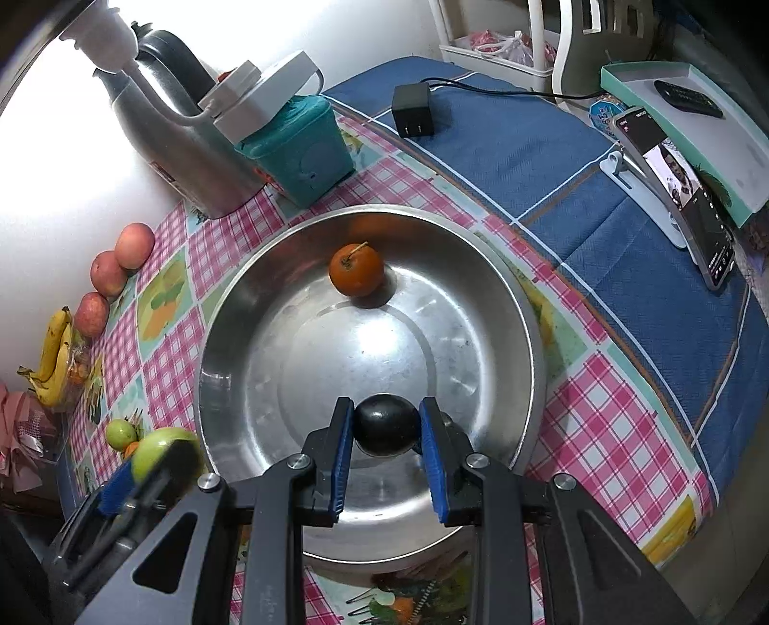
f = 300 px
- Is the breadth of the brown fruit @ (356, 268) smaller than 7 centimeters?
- yes
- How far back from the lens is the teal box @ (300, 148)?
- 20.1 centimeters
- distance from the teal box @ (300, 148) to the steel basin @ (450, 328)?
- 18.4 centimeters
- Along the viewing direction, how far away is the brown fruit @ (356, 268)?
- 18.6 centimeters
